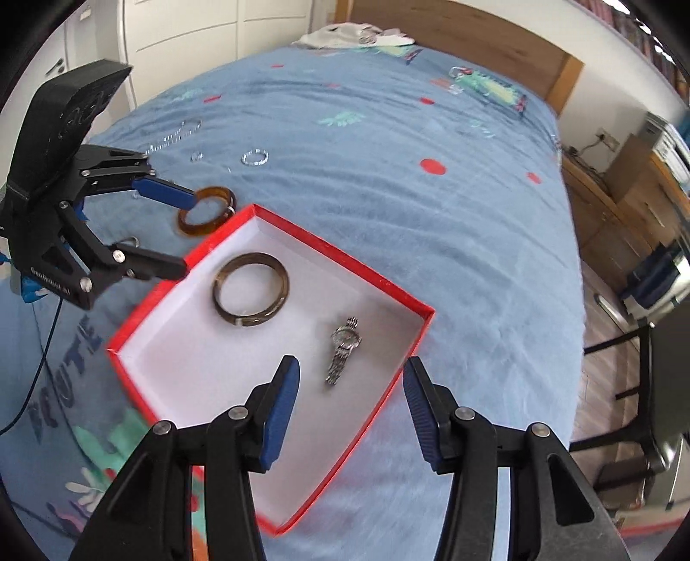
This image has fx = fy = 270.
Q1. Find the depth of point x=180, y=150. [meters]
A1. 0.340 metres

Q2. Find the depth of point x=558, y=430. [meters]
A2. 0.198 metres

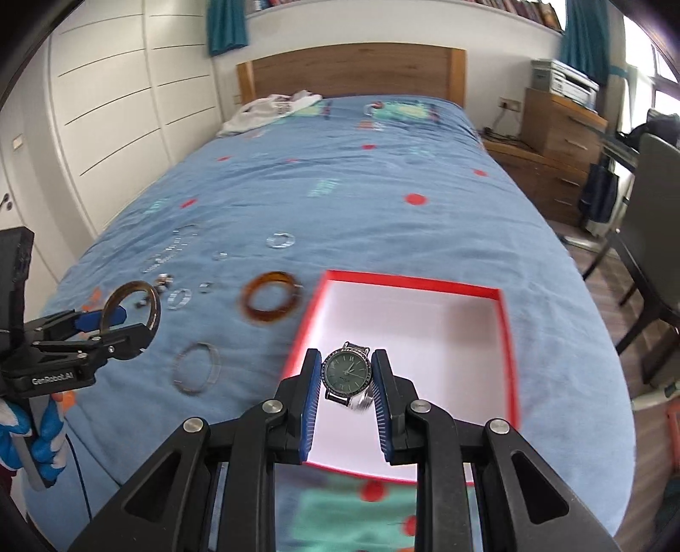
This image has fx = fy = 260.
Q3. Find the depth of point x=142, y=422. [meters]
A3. 0.213 metres

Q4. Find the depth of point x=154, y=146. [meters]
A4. 1.082 metres

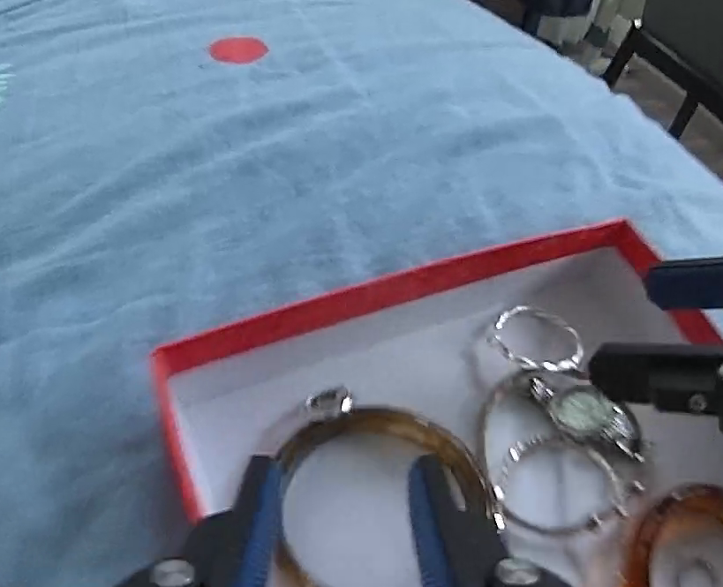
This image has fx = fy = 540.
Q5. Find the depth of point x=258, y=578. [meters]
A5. 0.079 metres

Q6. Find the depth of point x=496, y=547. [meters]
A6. 0.083 metres

